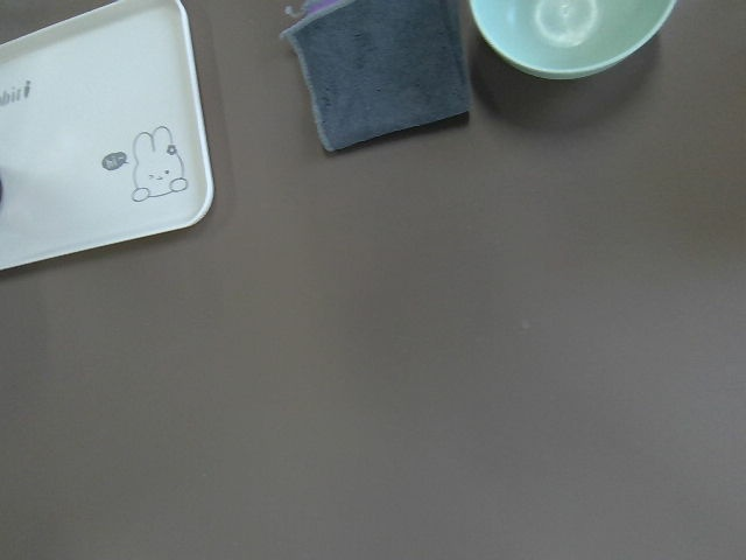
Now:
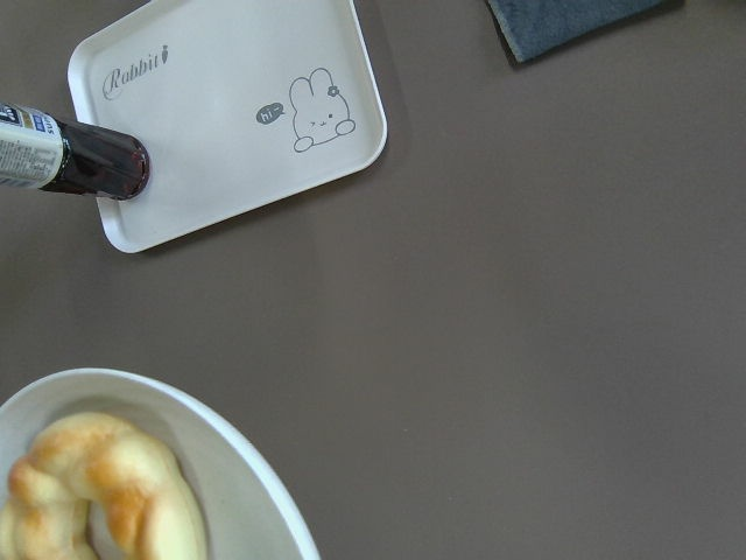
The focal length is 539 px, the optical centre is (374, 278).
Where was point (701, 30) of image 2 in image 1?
[478, 147]
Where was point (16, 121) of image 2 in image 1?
out of view
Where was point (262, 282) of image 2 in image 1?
[91, 319]
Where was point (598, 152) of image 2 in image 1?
[386, 241]
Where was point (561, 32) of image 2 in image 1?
[363, 130]
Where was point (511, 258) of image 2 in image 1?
[306, 326]
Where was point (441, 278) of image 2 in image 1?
[246, 336]
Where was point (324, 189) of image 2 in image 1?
[154, 239]
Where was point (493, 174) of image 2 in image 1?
[299, 248]
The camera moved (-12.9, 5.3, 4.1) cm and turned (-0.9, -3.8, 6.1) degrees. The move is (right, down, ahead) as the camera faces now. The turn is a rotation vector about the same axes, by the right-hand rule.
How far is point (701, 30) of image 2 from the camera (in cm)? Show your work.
Same point in image 1: (478, 147)
Lens distortion: small
With the camera's turn undone = (478, 147) rotated by (0.9, 3.8, -6.1) degrees = (501, 124)
Parallax in x = 501 - 701 = -200 px
Pixels from centre = 501 - 374 = 127 px
Depth = (focal length × move right - pixels from centre × move ahead) / parallax = (539 × (-12.9) - 127 × 4.1) / (-200) = (-6953.1 - 520.7) / (-200) = -7473.8 / (-200) = 37.4 cm
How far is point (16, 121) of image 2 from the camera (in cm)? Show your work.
Same point in image 1: out of view, so can't triangulate
Estimated depth ≈ 39.6 cm
